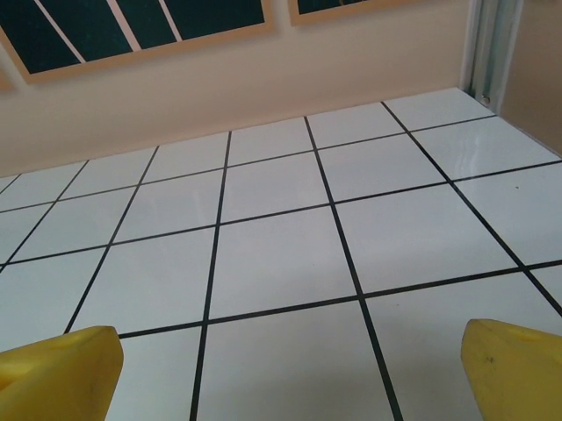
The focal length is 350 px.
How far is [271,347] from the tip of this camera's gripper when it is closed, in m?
0.114

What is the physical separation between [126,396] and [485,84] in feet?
1.671

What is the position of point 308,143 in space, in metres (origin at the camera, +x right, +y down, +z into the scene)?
(0.031, -0.080, 0.390)

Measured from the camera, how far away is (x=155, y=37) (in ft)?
1.391

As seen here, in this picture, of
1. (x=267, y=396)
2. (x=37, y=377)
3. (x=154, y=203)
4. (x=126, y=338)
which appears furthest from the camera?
(x=154, y=203)

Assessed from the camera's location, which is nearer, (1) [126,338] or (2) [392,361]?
(2) [392,361]

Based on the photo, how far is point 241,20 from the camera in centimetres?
42.0

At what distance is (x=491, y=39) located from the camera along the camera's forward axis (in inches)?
16.58

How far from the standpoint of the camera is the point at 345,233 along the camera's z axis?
0.862 ft

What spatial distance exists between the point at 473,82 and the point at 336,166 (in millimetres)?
263

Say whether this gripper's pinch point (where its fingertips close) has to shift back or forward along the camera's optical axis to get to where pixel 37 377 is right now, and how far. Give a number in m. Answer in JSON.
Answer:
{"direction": "back", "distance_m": 0.027}

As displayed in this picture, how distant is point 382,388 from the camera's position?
0.558ft

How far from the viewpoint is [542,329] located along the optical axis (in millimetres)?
178

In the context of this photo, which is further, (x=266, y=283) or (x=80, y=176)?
(x=80, y=176)

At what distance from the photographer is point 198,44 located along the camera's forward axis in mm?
431

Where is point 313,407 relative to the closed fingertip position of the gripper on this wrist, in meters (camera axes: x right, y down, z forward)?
(0.014, 0.060, 0.075)

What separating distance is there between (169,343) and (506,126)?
14.28 inches

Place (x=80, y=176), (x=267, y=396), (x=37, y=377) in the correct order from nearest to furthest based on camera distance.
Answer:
(x=37, y=377)
(x=267, y=396)
(x=80, y=176)

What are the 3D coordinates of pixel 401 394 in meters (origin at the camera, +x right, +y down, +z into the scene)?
(0.058, 0.087, 0.166)

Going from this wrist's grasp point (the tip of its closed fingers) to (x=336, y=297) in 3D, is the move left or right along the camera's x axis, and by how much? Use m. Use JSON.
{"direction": "right", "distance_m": 0.033}

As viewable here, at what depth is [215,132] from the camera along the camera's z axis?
488 mm

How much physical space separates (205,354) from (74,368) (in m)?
0.136

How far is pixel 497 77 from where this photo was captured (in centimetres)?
43.2

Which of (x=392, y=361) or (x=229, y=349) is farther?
(x=229, y=349)

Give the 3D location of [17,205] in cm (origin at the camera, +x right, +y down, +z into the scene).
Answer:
(-30.8, -1.0, 40.2)

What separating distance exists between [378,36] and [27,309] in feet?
1.540

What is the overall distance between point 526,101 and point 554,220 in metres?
0.234
